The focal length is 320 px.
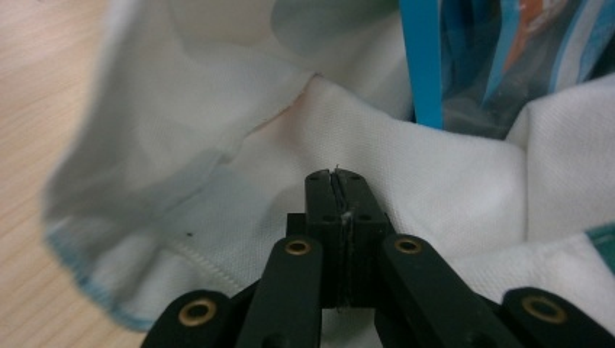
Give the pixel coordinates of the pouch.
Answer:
(501, 65)

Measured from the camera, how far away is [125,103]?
17.3 cm

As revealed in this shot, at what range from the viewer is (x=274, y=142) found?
0.533 feet

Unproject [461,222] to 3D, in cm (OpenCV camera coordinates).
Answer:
(5.2, 1.6, 10.6)

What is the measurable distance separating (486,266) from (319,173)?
0.062 m

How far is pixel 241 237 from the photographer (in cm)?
12.0

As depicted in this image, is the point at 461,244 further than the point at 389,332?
Yes

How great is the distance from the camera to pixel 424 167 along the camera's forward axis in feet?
0.369

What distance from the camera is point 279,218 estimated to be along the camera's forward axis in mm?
125

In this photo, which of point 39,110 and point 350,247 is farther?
point 39,110

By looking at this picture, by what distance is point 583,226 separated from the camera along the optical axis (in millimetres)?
94

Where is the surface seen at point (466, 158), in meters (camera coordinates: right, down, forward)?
(0.059, -0.006, 0.117)

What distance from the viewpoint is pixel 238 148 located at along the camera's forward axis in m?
0.164

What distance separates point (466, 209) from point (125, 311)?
0.128 metres

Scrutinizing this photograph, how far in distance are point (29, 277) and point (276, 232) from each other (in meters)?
0.104

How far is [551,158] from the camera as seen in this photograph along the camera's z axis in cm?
10.2

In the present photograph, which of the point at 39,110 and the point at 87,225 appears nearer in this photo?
the point at 87,225

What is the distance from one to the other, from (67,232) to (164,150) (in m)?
0.055

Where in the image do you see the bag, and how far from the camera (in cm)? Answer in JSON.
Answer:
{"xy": [363, 167], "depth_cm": 12.3}
